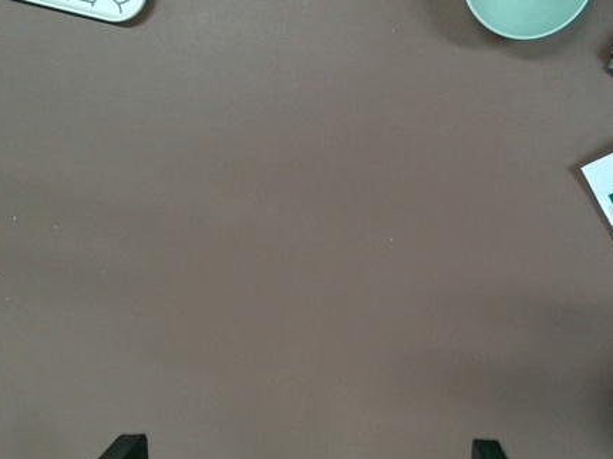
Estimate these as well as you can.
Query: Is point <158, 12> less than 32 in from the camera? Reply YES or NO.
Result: YES
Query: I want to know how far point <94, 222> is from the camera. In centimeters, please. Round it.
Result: 64 cm
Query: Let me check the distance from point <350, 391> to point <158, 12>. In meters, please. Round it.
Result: 0.46 m
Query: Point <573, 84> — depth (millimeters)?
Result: 537 mm
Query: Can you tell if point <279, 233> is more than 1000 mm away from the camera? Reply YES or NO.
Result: NO
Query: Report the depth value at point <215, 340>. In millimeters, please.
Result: 646 mm
